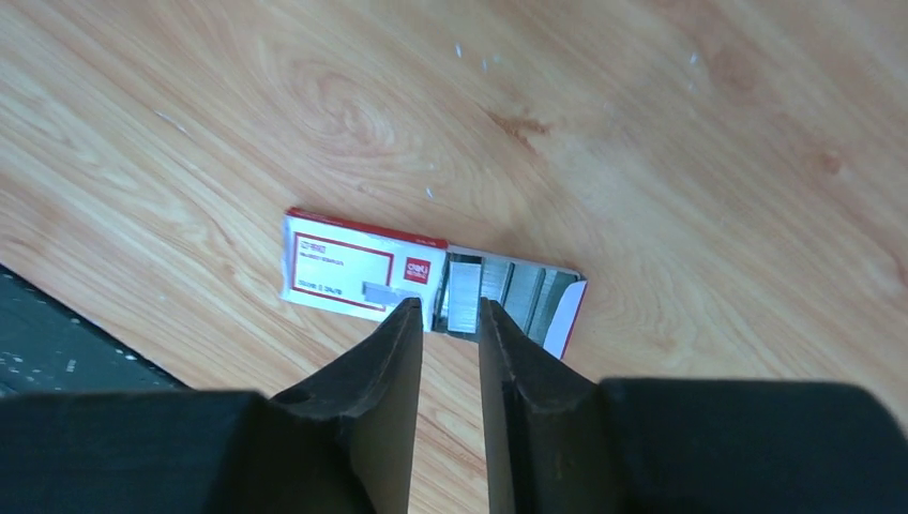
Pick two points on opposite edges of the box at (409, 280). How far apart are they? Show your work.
Actual span ≈ 12.4 cm
Endpoints: (284, 252), (575, 317)
Span in the image = √((575 - 284)² + (317 - 252)²) = 298 px
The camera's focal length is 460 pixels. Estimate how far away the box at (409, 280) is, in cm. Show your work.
Distance from the camera = focal length · actual span / span in the image = 460 · 12.4 / 298 = 19.1 cm
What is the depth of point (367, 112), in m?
0.179
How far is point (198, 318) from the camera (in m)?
0.221
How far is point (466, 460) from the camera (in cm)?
23.1
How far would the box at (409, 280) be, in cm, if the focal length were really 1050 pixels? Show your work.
Distance from the camera = focal length · actual span / span in the image = 1050 · 12.4 / 298 = 43.7 cm
